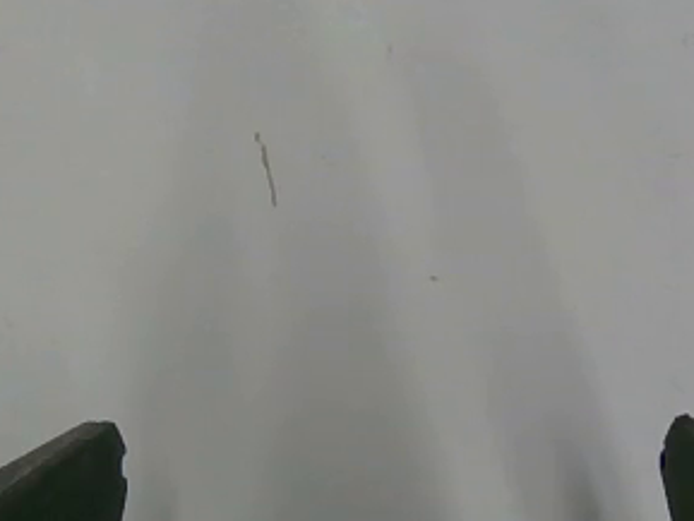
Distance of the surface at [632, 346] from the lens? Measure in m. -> It's about 0.213 meters away.
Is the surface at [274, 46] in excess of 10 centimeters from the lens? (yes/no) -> Yes.
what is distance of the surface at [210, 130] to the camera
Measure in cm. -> The surface at [210, 130] sits about 26.8 centimeters away.
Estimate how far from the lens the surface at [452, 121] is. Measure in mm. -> Maybe 254 millimeters.
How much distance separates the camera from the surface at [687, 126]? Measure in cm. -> The surface at [687, 126] sits about 24.1 centimeters away.
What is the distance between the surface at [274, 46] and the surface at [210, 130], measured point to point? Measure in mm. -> It comes to 33 millimeters.
